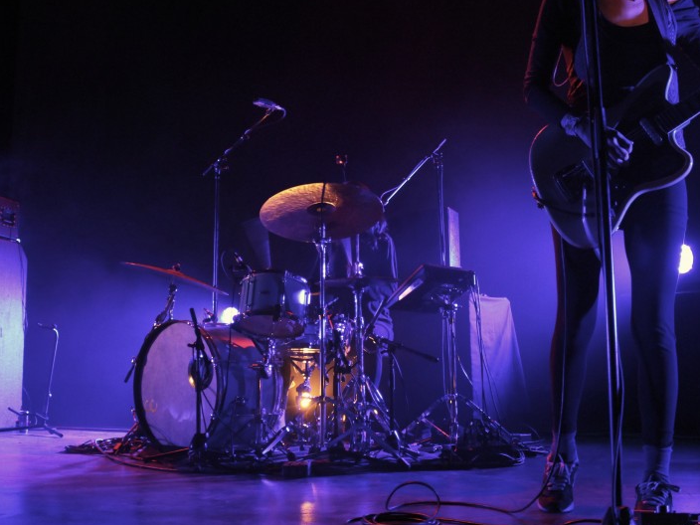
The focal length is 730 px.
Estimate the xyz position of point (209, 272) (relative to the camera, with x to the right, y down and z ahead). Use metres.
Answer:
(-1.29, 0.09, 6.63)

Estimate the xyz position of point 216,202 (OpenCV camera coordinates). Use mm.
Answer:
(-1052, -474, 5687)

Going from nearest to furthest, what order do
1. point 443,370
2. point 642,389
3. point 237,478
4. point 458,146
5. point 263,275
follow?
point 642,389
point 237,478
point 263,275
point 443,370
point 458,146

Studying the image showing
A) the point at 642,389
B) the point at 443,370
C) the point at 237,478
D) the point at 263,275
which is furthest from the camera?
the point at 443,370

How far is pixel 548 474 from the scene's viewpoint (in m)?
2.44

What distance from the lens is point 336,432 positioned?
163 inches

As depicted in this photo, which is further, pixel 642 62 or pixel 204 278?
pixel 204 278

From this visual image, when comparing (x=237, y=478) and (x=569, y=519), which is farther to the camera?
(x=237, y=478)

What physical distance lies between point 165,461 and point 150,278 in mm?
3113

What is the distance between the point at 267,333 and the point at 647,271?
253 centimetres

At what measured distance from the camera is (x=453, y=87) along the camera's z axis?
255 inches

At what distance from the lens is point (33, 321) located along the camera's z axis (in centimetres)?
687

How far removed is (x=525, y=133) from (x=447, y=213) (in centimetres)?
110

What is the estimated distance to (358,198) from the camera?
13.7 ft

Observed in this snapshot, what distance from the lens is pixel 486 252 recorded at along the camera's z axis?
6453mm

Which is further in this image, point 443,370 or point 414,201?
point 414,201

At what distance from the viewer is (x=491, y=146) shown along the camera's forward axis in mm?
6395

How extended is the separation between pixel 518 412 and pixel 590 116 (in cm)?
446

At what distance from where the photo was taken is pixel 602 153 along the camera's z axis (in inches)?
67.0

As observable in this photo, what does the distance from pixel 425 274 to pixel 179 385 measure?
1.62 m

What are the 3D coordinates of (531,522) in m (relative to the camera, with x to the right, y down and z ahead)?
(0.53, 0.76, 2.22)

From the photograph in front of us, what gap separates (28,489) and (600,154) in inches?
97.2

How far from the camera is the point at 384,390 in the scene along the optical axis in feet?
18.4
